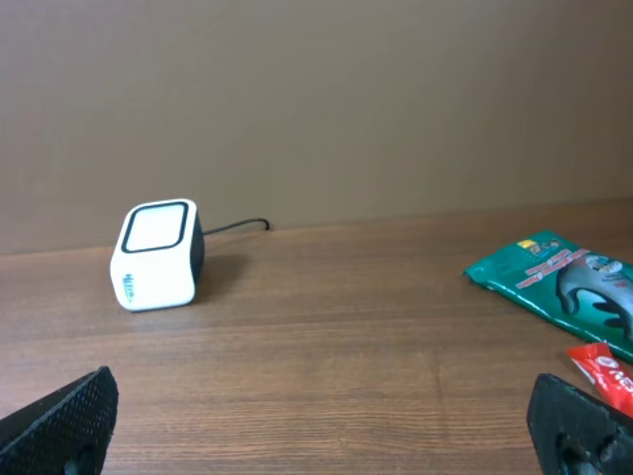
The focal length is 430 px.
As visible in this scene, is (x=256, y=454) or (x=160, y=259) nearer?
(x=256, y=454)

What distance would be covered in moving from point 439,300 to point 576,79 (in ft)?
1.16

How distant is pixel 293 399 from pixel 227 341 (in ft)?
0.35

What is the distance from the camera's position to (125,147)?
0.60 metres

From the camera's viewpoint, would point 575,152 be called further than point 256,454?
Yes

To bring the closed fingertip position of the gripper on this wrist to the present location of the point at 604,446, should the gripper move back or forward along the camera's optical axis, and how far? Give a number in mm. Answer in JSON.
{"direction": "back", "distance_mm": 25}

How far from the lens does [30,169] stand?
24.62 inches

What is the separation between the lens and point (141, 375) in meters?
0.39

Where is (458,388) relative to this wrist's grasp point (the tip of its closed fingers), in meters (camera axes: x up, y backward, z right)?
(-0.083, -0.234, 0.109)

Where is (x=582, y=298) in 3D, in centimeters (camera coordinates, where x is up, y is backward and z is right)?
(-5.6, -38.5, 24.3)

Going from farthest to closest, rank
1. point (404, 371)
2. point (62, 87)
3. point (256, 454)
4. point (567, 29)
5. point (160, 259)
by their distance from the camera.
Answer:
1. point (62, 87)
2. point (567, 29)
3. point (160, 259)
4. point (404, 371)
5. point (256, 454)

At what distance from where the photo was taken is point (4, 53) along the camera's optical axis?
1.814 feet

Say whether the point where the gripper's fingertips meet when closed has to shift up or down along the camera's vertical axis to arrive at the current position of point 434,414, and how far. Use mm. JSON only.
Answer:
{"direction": "down", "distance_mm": 95}

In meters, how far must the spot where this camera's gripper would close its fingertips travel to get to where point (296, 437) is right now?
0.24

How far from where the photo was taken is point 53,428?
0.07 m

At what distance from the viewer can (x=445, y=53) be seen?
1.745ft

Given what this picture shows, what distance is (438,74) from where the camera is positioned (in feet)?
1.78

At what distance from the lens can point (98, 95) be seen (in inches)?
22.56

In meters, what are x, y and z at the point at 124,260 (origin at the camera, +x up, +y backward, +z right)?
(-0.025, -0.474, -0.212)

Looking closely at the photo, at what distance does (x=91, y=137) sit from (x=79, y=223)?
14.2cm

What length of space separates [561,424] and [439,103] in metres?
0.54

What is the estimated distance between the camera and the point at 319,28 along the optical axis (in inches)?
20.65

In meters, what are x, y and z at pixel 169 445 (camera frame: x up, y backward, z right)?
(-0.154, -0.317, -0.109)

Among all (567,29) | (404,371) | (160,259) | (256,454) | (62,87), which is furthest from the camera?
(62,87)

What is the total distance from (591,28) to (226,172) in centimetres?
50.4

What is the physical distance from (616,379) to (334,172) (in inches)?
16.17

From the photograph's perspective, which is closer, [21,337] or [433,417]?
[433,417]
